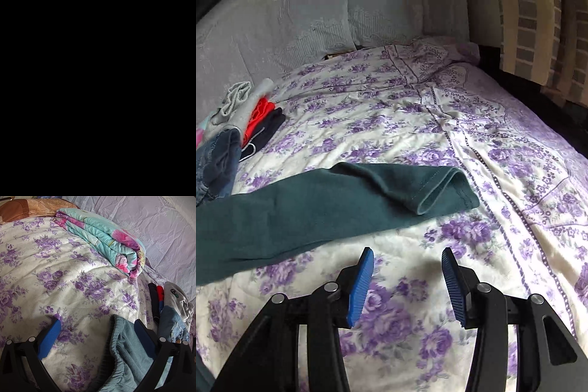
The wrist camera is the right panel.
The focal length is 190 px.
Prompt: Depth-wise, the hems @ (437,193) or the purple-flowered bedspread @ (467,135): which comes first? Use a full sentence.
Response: The hems @ (437,193) and the purple-flowered bedspread @ (467,135) differ in depth, and the closer of them is the hems.

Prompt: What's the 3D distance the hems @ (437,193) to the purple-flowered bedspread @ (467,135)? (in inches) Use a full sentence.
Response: The hems @ (437,193) and the purple-flowered bedspread @ (467,135) sit about 5.6in from each other.

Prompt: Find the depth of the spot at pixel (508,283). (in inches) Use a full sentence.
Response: From where the picture was taken, the spot at pixel (508,283) is about 3.9in away.

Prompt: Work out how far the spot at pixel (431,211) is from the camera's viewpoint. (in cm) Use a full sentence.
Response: From the lens, the spot at pixel (431,211) is about 15.1cm away.

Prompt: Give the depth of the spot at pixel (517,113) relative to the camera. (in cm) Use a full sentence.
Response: Looking through the camera, the spot at pixel (517,113) is about 29.6cm away.

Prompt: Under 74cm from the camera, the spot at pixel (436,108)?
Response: Yes.

